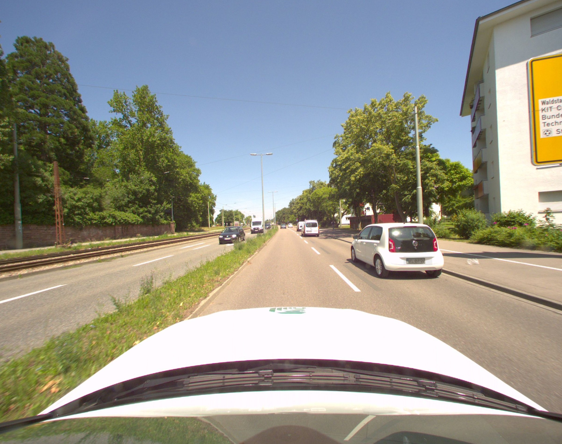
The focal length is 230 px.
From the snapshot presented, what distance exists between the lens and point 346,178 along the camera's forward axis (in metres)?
21.1

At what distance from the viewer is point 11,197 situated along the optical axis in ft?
62.5

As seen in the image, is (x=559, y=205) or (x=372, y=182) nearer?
(x=559, y=205)

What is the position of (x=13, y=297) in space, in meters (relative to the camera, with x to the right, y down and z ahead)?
(-6.63, 1.86, 5.70)

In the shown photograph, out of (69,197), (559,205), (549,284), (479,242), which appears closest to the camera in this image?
(549,284)

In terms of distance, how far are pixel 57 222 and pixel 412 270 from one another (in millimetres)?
30294

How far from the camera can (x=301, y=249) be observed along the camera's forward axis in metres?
13.0

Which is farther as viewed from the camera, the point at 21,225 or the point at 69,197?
the point at 69,197

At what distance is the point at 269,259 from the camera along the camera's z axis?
9.69 meters

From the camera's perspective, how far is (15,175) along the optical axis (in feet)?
63.3

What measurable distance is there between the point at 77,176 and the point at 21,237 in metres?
17.2

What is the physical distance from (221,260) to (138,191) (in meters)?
33.0

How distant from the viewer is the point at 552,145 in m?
6.10

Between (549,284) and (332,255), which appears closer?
(549,284)

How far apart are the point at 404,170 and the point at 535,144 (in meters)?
14.6

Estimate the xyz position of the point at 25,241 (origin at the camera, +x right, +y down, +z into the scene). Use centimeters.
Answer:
(-2241, 171, 2021)

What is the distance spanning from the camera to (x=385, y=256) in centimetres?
583

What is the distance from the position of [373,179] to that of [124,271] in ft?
72.9

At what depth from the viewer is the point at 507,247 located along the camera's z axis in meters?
9.58

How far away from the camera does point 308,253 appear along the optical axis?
11.4 meters

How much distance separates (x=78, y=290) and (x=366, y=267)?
27.4ft

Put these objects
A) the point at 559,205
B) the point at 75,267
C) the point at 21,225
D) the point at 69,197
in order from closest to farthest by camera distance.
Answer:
1. the point at 75,267
2. the point at 559,205
3. the point at 21,225
4. the point at 69,197

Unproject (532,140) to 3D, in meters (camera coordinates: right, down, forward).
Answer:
(7.12, -2.28, 6.26)
